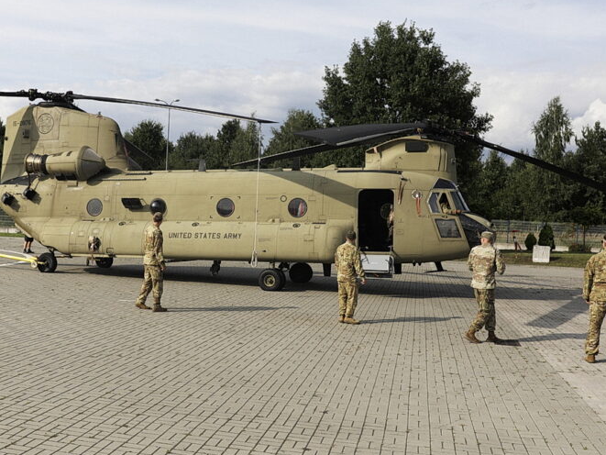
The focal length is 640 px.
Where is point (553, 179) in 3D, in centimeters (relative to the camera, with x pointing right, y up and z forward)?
(2309, 449, 6211)

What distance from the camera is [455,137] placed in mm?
16257

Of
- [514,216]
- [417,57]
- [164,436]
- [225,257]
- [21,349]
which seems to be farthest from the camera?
[514,216]

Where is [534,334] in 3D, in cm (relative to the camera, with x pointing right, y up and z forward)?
(391, -181, 1135)

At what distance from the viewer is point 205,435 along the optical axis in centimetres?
540

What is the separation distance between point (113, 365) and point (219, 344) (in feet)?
6.43

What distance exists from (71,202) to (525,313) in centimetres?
1244

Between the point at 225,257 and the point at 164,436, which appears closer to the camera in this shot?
the point at 164,436

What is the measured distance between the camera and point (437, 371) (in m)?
8.23

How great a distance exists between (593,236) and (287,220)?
40026mm

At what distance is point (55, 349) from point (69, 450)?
381cm

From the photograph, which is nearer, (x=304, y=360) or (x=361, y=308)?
(x=304, y=360)

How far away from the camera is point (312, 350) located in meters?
9.13

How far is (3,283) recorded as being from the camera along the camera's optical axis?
15124mm

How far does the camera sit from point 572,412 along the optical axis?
264 inches

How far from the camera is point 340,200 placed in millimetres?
16242

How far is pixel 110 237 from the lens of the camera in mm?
17277

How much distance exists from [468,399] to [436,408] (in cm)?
59

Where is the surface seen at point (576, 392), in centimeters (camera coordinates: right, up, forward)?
(304, -184, 755)

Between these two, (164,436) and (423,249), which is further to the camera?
(423,249)

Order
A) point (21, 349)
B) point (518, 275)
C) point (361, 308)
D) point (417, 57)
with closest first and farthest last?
point (21, 349)
point (361, 308)
point (518, 275)
point (417, 57)

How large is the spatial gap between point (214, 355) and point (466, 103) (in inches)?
1450

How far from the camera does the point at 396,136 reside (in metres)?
14.9
